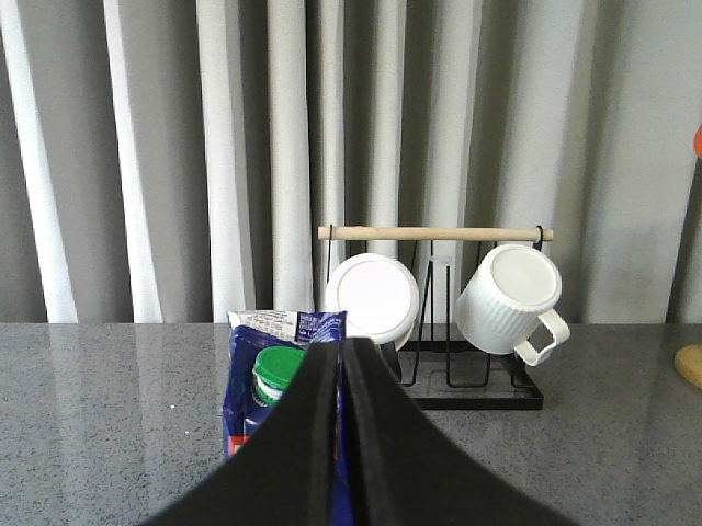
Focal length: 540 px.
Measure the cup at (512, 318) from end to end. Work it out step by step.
Physical size ≈ 11.2 cm
Endpoints: (490, 352), (550, 260)
Size in the image = sqrt((550 - 490)^2 + (352 - 260)^2) = 110 px
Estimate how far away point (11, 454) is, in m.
0.472
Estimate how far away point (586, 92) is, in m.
0.694
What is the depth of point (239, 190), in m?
0.669
